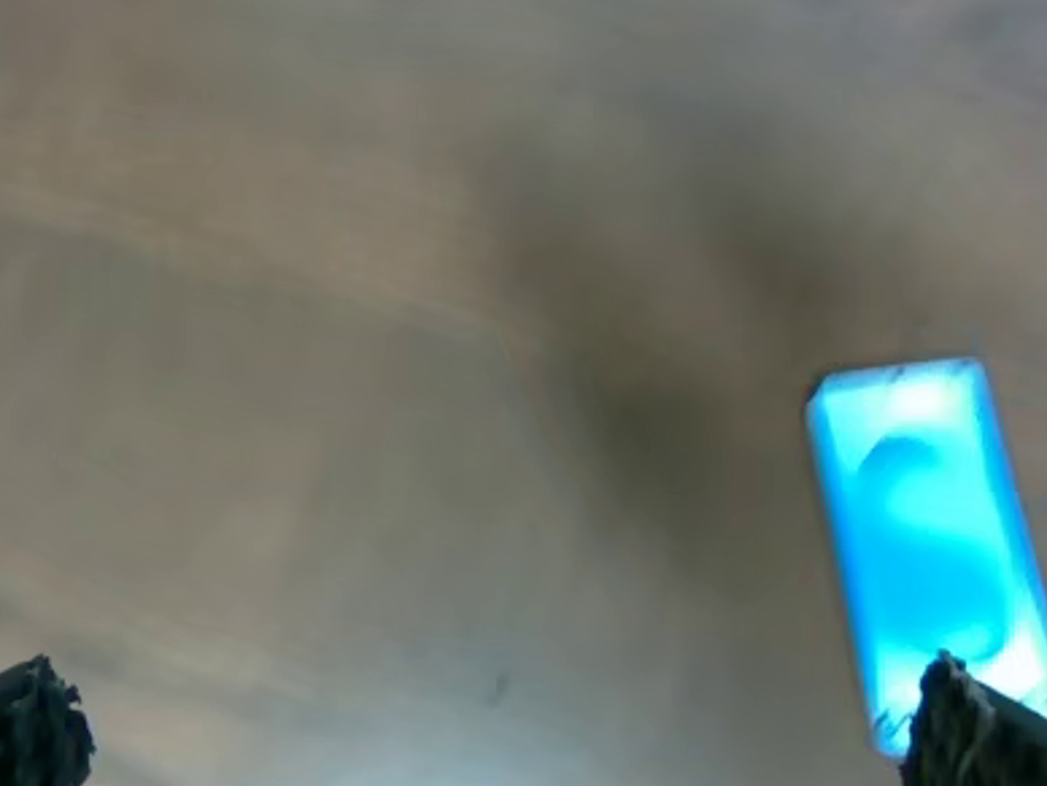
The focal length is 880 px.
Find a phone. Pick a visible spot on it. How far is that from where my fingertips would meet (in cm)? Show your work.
Where the fingertips would meet: at (495, 727), depth ~ 9.5 cm
Phone: at (924, 511), depth ~ 37.0 cm
Ahead = object depth - fingertip depth = 37.0 - 9.5 = 27.5 cm
Right of the fingertips ~ 17.9 cm
Down from the fingertips ~ 0.7 cm
Distance = sqrt(ahead**2 + right**2 + down**2) = sqrt(27.5**2 + 17.9**2 + 0.7**2) = 32.8 cm
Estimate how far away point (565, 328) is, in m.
0.419
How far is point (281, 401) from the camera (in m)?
0.420
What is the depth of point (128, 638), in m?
0.392
